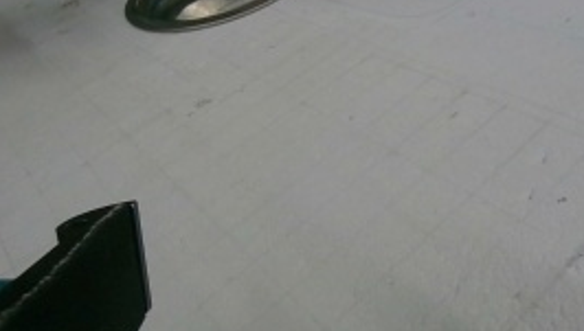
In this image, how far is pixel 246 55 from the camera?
0.28 metres

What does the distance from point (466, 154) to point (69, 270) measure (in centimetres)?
14.8

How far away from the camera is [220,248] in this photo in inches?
6.98

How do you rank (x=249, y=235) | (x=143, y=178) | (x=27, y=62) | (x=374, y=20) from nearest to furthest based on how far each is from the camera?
(x=249, y=235), (x=143, y=178), (x=374, y=20), (x=27, y=62)

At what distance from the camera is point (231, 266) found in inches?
6.67

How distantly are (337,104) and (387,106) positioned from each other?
0.080 feet

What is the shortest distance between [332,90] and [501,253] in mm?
117

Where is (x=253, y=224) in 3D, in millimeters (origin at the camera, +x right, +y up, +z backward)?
(-14, -23, -181)

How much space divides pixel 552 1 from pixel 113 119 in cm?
23.8

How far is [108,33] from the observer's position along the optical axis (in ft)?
1.16

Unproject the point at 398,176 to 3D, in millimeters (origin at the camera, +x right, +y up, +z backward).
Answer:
(41, -4, -180)

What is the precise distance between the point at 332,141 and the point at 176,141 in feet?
0.26

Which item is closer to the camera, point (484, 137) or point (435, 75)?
point (484, 137)

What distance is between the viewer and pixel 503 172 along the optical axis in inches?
6.63

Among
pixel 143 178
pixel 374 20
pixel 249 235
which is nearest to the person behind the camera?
pixel 249 235

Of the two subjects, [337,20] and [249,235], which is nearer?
[249,235]

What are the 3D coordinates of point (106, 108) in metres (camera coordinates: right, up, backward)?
(-0.103, 0.031, -0.275)

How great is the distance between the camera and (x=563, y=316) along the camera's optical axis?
0.12 meters

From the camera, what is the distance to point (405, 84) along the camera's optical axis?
0.725ft

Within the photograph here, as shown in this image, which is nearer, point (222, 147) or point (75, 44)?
point (222, 147)

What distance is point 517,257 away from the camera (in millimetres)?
142

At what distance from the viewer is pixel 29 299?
0.207 ft

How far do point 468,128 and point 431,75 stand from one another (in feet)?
0.14
